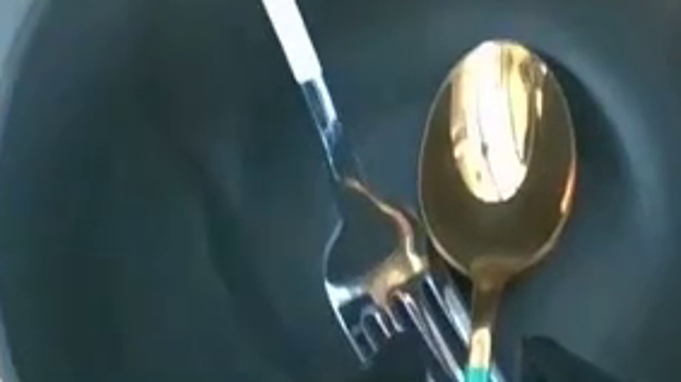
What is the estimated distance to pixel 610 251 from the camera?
15.8 centimetres

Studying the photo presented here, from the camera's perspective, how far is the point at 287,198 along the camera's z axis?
0.173 m

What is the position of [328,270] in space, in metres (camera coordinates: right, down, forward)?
(-0.002, 0.018, 0.174)

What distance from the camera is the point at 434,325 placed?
16.4cm

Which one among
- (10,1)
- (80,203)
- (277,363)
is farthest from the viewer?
(10,1)

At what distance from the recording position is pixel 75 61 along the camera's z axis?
0.458 ft

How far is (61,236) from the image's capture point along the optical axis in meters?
0.143

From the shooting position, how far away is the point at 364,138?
6.81 inches

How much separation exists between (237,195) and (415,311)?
0.148 feet

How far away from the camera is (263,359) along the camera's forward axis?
0.542ft

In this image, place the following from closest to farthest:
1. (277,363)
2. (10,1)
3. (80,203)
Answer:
1. (80,203)
2. (277,363)
3. (10,1)

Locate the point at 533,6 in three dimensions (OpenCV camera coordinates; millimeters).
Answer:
(38, -37, 155)

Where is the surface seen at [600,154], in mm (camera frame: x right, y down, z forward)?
(54, -7, 160)

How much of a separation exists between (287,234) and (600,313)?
0.069 meters

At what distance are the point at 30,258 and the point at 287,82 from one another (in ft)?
0.199

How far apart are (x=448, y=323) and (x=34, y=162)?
8.5 centimetres

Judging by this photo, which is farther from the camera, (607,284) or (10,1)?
(10,1)

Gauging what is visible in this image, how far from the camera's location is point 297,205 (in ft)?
0.569

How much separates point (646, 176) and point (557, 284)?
2.9 cm

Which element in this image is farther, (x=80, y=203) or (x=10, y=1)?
(x=10, y=1)

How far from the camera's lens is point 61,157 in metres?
0.142

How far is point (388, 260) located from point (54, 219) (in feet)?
0.222
